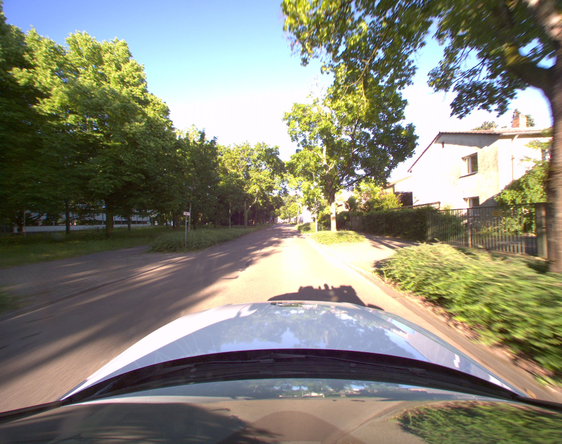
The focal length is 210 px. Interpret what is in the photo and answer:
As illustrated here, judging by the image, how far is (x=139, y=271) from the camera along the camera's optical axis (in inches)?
288

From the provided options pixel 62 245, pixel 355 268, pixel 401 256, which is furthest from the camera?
pixel 62 245

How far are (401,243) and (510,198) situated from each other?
261 inches

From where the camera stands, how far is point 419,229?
1215cm

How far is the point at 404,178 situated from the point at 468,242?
21835mm

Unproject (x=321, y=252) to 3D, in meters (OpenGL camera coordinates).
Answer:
(1.76, -1.55, -10.26)

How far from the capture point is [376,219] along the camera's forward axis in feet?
59.0

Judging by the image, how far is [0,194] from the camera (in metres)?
11.6

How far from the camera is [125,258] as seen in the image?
9.82 m

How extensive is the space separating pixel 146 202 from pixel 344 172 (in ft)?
45.9

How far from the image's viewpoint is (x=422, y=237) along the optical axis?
1189 centimetres

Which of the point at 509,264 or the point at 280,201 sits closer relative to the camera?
the point at 509,264

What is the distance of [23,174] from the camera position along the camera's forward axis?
1275cm

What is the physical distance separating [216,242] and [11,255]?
9602 mm

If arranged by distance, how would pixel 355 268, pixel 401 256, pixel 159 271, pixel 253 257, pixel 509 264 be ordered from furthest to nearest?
1. pixel 253 257
2. pixel 159 271
3. pixel 355 268
4. pixel 401 256
5. pixel 509 264

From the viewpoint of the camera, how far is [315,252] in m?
10.3

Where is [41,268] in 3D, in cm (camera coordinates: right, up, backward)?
(-885, -170, -763)

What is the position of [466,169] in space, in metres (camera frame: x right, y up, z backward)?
(13.30, 3.72, -15.39)

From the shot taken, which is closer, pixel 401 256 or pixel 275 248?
pixel 401 256

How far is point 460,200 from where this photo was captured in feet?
51.8

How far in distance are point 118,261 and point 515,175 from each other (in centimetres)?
2177

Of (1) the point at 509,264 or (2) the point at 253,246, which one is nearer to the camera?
(1) the point at 509,264

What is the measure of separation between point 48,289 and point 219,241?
10.3 meters
